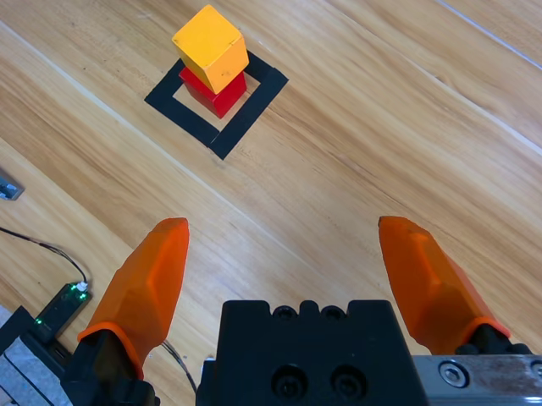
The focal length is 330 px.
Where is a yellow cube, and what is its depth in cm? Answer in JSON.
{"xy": [212, 46], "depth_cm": 24.5}
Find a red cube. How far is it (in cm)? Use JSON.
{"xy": [218, 103], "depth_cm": 29.7}
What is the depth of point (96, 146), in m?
0.326
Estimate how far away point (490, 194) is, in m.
0.305
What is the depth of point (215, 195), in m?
0.316
